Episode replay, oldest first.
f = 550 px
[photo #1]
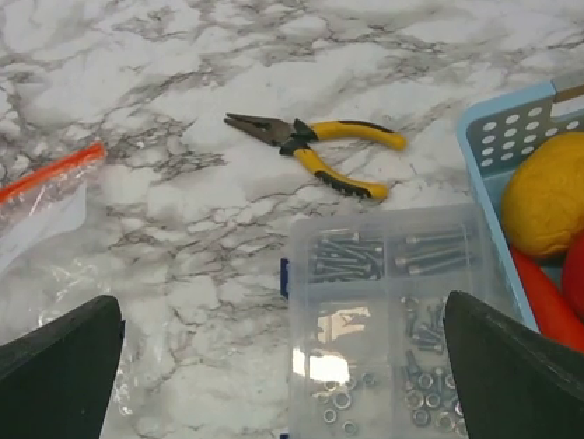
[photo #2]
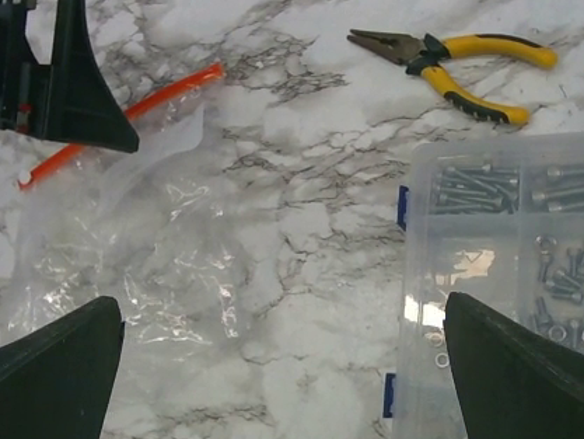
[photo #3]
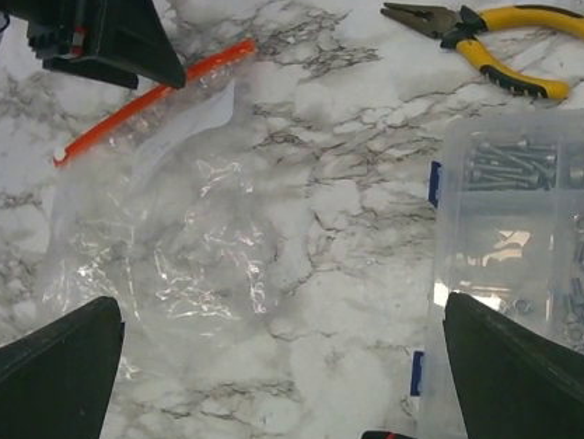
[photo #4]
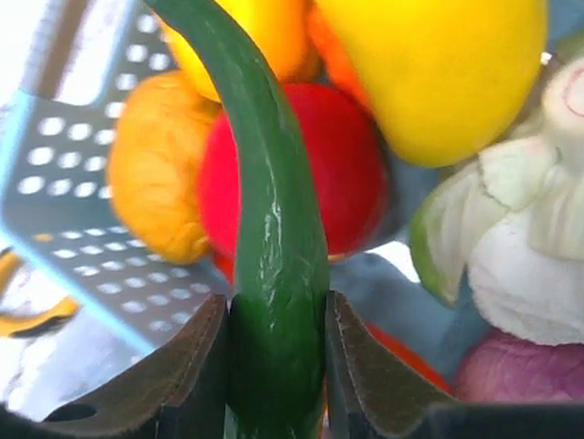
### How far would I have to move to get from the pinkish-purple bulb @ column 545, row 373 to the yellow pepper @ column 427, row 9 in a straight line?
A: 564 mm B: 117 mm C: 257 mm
B: 117 mm

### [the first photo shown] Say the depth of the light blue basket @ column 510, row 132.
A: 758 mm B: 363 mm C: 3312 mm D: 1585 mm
B: 363 mm

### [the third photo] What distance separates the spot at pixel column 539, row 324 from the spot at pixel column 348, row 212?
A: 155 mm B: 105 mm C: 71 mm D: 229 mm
A: 155 mm

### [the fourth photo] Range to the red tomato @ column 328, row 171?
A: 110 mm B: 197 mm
B: 197 mm

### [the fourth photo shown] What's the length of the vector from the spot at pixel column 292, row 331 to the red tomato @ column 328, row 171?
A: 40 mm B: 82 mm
B: 82 mm

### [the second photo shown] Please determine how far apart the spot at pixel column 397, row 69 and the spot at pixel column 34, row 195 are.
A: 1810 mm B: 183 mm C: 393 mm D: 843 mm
C: 393 mm

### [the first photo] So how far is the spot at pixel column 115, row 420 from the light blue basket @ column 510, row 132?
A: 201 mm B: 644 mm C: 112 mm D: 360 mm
D: 360 mm

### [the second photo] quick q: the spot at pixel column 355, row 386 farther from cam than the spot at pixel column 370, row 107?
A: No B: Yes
A: No

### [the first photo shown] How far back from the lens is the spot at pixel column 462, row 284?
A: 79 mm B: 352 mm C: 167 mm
B: 352 mm

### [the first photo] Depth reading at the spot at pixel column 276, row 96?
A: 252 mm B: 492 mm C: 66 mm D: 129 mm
B: 492 mm

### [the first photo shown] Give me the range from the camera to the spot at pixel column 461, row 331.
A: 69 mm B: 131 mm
B: 131 mm

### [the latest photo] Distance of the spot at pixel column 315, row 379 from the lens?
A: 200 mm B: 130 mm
B: 130 mm

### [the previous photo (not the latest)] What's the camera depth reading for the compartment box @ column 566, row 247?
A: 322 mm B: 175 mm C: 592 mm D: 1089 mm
A: 322 mm

